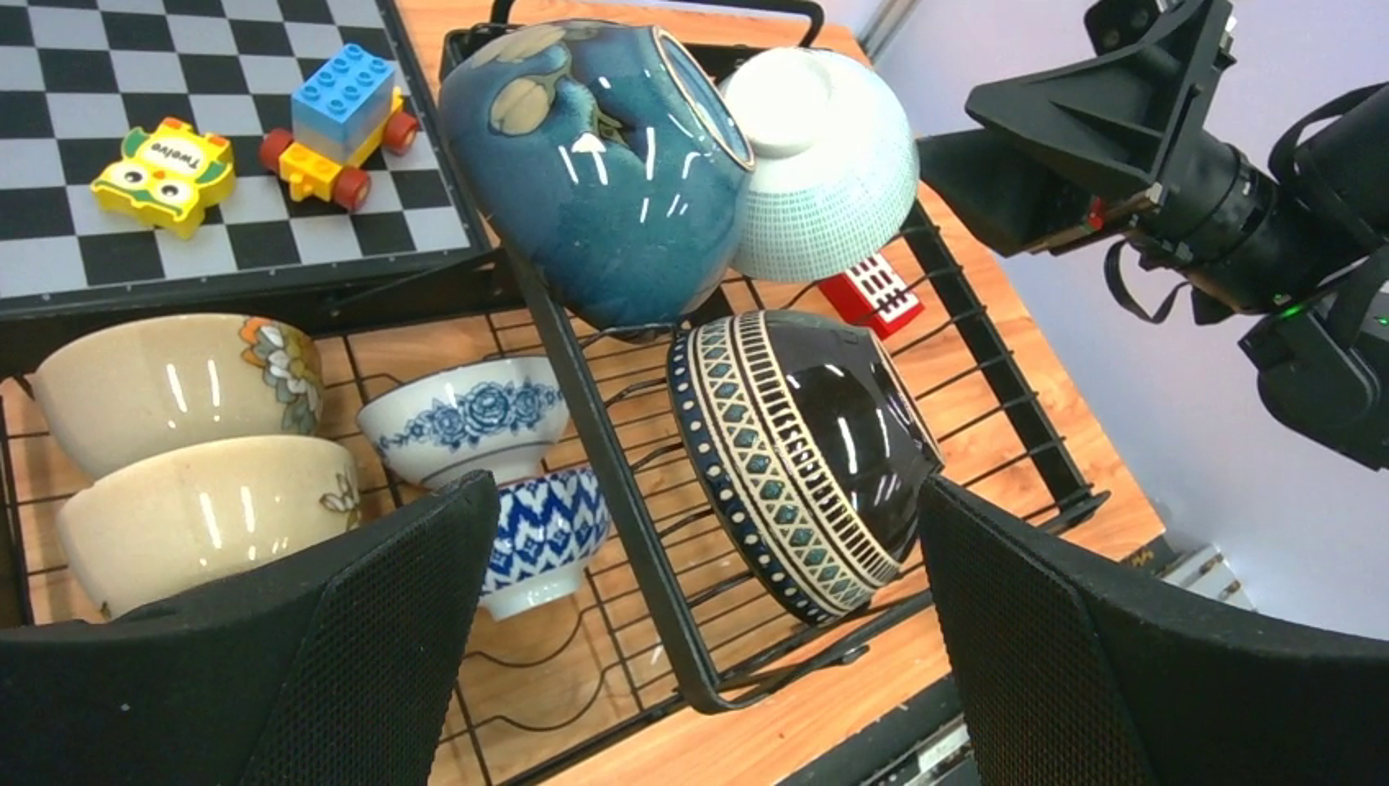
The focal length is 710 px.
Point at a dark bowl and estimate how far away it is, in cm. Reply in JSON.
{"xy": [813, 446], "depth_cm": 20.0}
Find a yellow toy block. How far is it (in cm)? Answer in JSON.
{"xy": [171, 179], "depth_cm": 41.3}
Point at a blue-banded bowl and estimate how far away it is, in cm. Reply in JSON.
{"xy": [557, 523], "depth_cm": 34.1}
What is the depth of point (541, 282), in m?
0.230
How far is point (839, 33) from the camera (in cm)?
89.2
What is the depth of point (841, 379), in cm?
21.1
